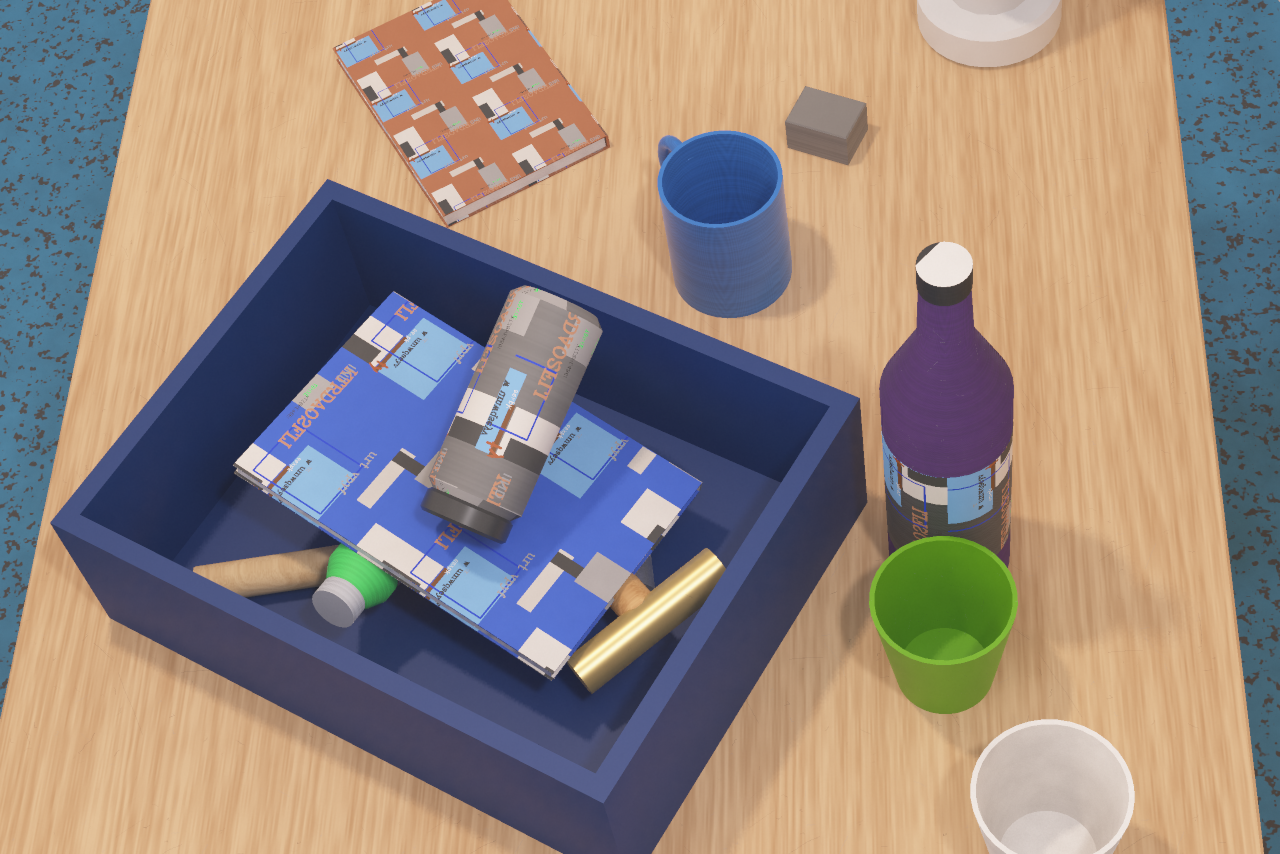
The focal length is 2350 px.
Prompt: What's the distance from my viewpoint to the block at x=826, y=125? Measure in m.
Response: 1.65 metres.

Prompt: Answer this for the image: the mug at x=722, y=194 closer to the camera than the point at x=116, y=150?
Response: Yep.

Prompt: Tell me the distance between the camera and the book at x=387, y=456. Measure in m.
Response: 1.46 metres.

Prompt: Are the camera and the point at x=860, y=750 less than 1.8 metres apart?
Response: Yep.

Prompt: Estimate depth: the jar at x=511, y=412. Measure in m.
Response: 1.39 metres.

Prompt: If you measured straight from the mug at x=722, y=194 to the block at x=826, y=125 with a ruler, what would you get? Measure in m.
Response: 0.10 metres.

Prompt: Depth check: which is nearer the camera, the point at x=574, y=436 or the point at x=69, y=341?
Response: The point at x=574, y=436.

